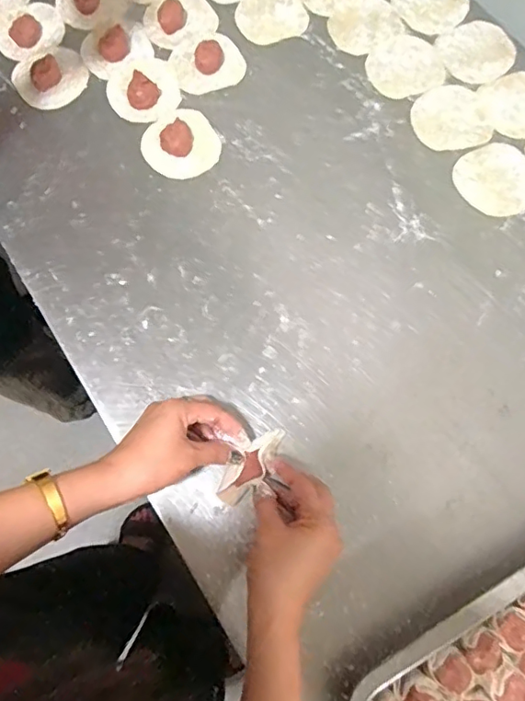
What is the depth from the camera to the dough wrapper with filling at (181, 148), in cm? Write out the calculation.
Edges: (148, 165), (212, 126)
True size across the view: about 8.0 cm
Apparent size = sqrt((212 - 148)^2 + (165 - 126)^2) = 75 px
Focal length: about 550 px
Distance from the camera = focal length * true size / apparent size = 550 * 8.0 / 75 = 58.7 cm
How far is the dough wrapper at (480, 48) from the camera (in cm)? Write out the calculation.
Edges: (445, 68), (508, 36)
True size across the view: about 8.0 cm
Apparent size = sqrt((508 - 445)^2 + (68 - 36)^2) = 71 px
Distance from the camera = focal length * true size / apparent size = 550 * 8.0 / 71 = 62.0 cm
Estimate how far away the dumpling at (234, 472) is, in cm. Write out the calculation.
Edges: (218, 499), (285, 433)
True size across the view: about 8.2 cm
Apparent size = sqrt((285 - 218)^2 + (499 - 433)^2) = 94 px
Distance from the camera = focal length * true size / apparent size = 550 * 8.2 / 94 = 48.0 cm
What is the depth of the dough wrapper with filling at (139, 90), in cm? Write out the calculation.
Edges: (106, 90), (180, 90)
True size across the view: about 8.3 cm
Apparent size = 180 - 106 = 74 px
Distance from the camera = focal length * true size / apparent size = 550 * 8.3 / 74 = 61.7 cm
